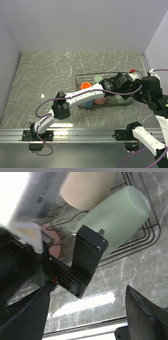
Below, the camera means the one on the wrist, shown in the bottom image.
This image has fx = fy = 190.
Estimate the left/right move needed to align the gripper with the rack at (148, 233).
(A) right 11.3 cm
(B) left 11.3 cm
(A)

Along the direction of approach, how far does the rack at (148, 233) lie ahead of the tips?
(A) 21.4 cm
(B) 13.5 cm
(A)

